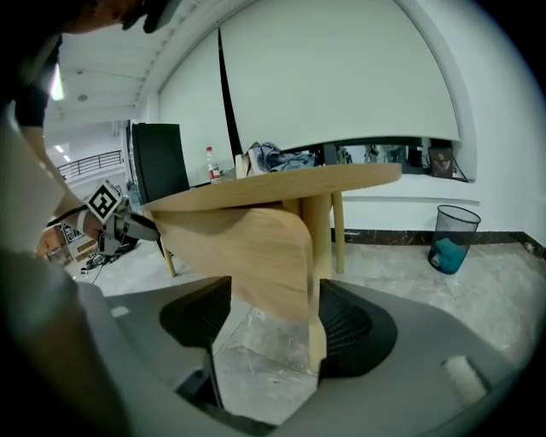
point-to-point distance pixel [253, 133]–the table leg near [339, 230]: 104.9 cm.
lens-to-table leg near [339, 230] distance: 45.4 cm.
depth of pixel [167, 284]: 55.0 cm.
